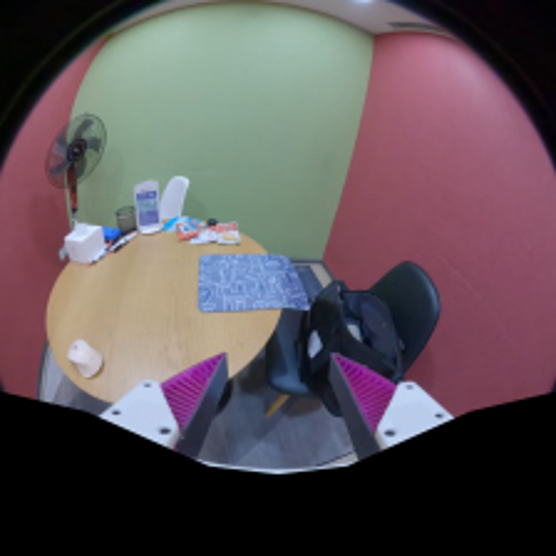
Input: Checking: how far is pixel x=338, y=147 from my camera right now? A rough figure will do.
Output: 1.5 m
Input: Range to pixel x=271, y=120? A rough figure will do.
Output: 1.2 m
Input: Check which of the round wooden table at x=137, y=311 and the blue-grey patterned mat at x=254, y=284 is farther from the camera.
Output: the blue-grey patterned mat
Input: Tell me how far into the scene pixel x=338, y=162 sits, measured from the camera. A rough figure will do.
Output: 1.6 m
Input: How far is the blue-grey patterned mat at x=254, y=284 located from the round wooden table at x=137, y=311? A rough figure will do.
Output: 0.3 m
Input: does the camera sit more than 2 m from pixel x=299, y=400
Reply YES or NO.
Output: NO
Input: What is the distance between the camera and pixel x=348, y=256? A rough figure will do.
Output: 1.7 m
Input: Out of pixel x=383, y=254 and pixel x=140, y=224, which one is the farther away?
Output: pixel x=383, y=254
